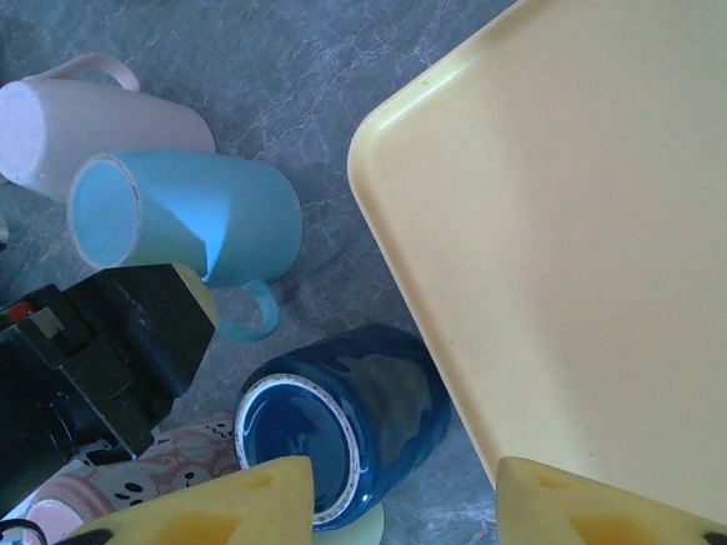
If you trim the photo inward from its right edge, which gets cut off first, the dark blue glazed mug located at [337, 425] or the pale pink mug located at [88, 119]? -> the dark blue glazed mug
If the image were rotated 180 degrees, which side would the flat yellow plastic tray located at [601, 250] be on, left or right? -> left
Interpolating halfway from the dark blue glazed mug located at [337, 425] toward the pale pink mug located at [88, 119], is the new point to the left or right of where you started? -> left
